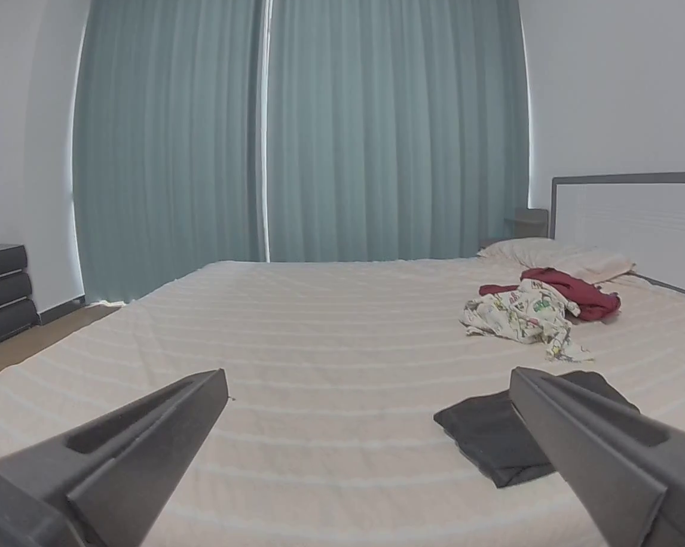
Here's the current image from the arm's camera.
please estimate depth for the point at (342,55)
165.5 cm from the camera.
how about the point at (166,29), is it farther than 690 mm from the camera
Yes.
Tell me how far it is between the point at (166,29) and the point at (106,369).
The distance is about 224.2 cm.
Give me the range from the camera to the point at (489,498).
About 32.8 cm.
